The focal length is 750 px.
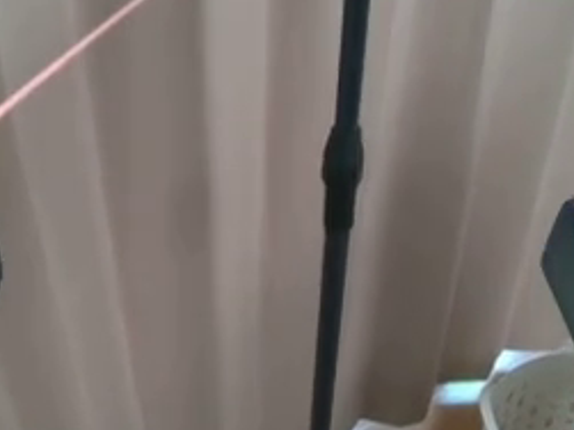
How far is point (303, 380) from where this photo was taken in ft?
3.997

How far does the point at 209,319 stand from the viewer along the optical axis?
102.1 centimetres

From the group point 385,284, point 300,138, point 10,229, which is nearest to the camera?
point 10,229

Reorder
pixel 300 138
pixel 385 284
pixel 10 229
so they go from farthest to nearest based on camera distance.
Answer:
pixel 385 284 > pixel 300 138 > pixel 10 229

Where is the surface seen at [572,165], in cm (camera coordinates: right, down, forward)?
(45.1, -7.6, 123.8)

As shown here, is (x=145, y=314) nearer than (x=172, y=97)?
No

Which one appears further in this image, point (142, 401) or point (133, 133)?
point (142, 401)

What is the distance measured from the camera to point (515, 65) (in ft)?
3.423

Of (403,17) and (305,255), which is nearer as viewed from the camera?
(403,17)

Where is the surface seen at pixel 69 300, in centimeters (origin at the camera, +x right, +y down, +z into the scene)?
(-26.2, 10.3, 87.5)

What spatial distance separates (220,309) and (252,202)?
0.155 meters

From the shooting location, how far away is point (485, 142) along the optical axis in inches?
43.14

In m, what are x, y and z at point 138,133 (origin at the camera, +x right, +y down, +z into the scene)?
(-0.169, -0.091, 0.838)

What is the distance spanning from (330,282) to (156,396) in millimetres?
513

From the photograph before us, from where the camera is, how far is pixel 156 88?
81.0 centimetres

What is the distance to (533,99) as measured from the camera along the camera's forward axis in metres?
1.099

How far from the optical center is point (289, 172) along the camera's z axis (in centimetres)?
99.9

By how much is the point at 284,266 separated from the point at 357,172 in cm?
47.0

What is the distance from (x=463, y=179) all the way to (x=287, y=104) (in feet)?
0.988

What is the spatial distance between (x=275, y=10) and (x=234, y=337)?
0.471m

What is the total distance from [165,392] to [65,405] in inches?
7.38

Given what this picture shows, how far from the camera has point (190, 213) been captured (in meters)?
0.913

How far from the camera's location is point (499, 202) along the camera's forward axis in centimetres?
119.5
